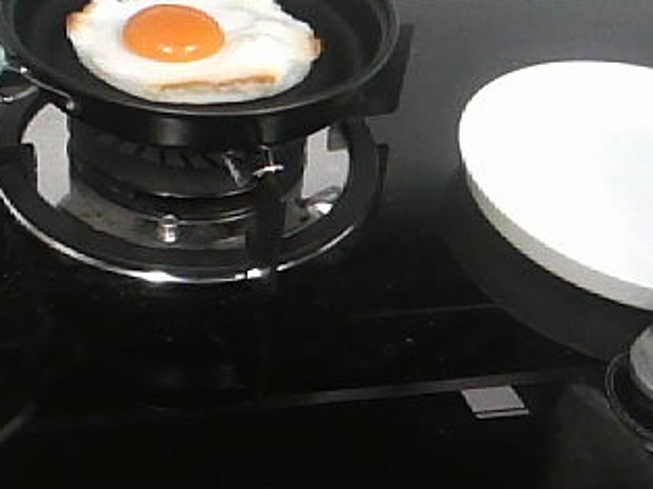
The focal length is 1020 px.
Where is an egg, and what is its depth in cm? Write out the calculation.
Location: (173, 42)
Endpoints: (71, 41), (319, 41)
Size in the image = 319 - 71 = 248 px
Actual size: about 10.4 cm
Distance from the camera = focal length * actual size / size in the image = 1020 * 10.4 / 248 = 42.8 cm
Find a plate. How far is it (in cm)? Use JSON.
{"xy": [641, 182], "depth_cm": 50.0}
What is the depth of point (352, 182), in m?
0.468
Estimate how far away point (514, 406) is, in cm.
38.5
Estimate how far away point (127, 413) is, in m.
0.365
